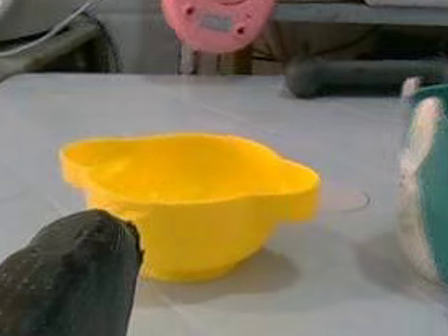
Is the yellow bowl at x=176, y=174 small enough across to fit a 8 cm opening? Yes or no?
no
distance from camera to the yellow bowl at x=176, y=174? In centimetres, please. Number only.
39.3
